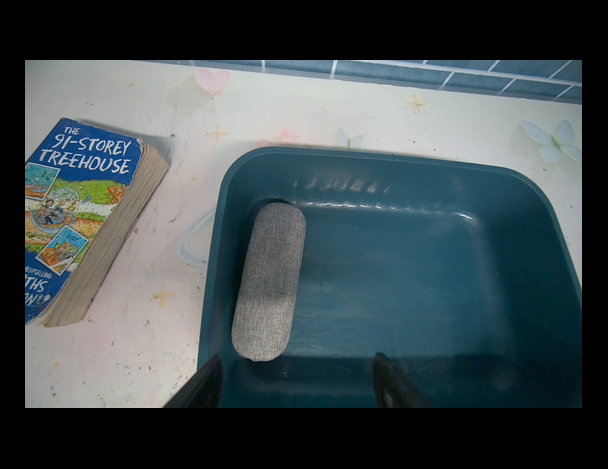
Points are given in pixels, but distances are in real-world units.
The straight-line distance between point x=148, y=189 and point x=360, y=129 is 30.5 cm.
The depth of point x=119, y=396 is 19.6 cm.
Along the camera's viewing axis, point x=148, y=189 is 23.6 cm out.
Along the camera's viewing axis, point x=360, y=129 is 30.3 cm out.
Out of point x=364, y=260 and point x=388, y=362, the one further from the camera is point x=364, y=260.
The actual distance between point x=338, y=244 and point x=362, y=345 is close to 11.3 cm.
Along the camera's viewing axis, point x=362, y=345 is 22.0 cm out.
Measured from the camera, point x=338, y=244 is 25.0 cm away.
